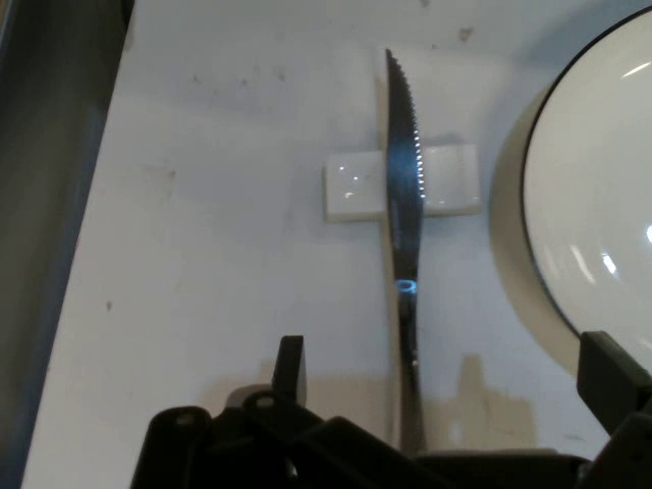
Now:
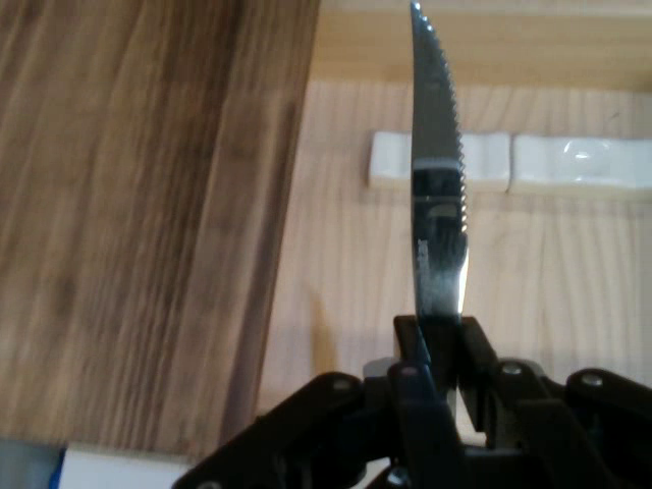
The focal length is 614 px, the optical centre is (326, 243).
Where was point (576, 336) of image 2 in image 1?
out of view
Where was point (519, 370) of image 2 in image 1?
on the gripper
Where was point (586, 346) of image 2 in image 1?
out of view
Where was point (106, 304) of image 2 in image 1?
out of view
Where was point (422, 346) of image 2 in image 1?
on the gripper
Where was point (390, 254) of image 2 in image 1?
out of view
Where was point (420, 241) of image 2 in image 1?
moved
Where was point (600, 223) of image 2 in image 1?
out of view
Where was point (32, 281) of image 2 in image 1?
out of view
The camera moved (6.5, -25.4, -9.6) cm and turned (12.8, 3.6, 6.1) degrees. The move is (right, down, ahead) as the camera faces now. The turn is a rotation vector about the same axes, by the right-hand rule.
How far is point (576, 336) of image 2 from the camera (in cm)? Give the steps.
Match in image 1: out of view, so can't triangulate
Estimated depth ≈ 43.7 cm
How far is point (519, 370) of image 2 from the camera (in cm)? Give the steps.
Match in image 1: it moves with the camera, so can't triangulate
Estimated depth ≈ 13.7 cm
